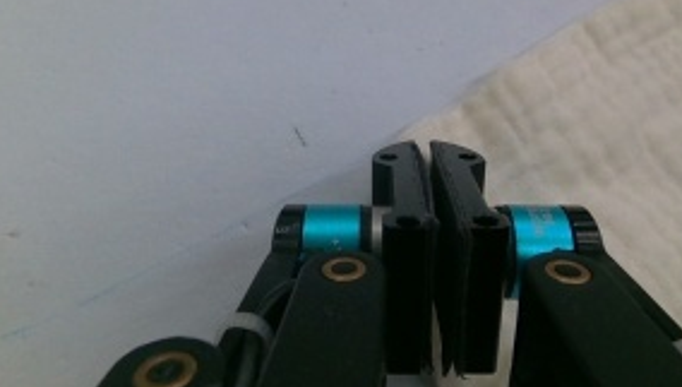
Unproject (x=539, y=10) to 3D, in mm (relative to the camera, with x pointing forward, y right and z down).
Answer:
(147, 58, -54)

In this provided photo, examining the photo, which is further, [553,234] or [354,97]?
[354,97]

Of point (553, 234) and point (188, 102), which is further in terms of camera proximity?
point (188, 102)

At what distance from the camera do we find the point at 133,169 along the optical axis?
4.50 inches

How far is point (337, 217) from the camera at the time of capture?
8.4 cm

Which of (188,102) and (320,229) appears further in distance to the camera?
(188,102)

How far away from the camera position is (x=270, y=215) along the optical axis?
11.3 cm

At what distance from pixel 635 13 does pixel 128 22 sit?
145mm

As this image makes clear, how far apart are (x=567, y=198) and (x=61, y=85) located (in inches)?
4.75

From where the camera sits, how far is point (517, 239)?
0.08 meters

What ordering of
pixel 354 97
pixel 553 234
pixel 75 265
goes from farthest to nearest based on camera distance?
1. pixel 354 97
2. pixel 75 265
3. pixel 553 234

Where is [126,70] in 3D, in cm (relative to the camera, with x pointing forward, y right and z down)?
(12.4, -5.0, -2.9)

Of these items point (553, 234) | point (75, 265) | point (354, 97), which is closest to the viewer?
point (553, 234)

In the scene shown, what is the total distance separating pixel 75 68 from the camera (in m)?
0.12

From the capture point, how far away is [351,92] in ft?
0.42

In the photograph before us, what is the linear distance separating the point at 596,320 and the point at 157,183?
3.49 inches

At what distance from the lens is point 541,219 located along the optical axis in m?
0.08

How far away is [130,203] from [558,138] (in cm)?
10.1

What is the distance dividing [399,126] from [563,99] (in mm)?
46

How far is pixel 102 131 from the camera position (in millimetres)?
117

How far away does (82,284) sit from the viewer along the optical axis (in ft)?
0.34

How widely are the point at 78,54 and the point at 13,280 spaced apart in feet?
0.18

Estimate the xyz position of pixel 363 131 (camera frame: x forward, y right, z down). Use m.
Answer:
(0.124, 0.006, -0.015)
